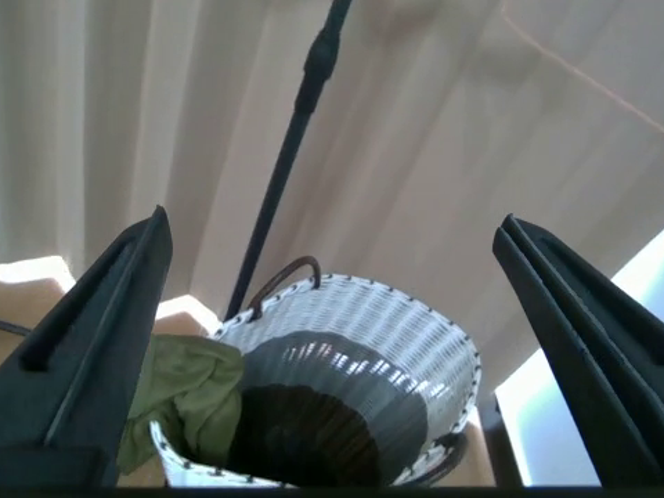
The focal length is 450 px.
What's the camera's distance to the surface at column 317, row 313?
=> Around 32.7 inches.
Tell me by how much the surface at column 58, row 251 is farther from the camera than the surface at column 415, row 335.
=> The gap is 8.3 inches.
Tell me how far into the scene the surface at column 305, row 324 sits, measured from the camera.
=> 32.8 inches or so.
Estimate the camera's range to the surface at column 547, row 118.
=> About 33.7 inches from the camera.
